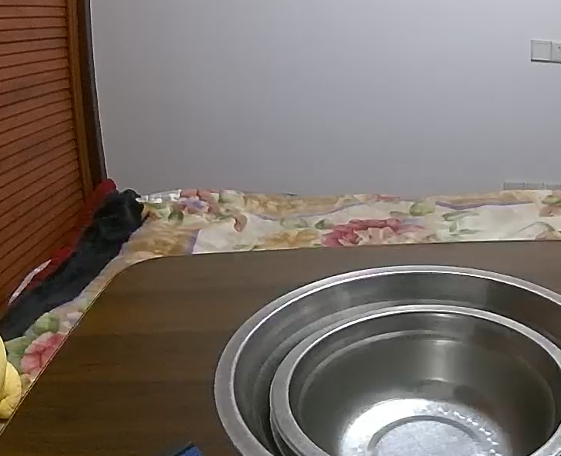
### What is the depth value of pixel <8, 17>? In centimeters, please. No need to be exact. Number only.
102

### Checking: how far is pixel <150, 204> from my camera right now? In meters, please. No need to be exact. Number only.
1.49

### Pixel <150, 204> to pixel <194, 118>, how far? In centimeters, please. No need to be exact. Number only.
95

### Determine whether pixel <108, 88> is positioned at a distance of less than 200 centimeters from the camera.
No

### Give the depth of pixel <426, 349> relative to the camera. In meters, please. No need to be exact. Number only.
0.28

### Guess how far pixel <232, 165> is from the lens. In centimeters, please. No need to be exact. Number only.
240

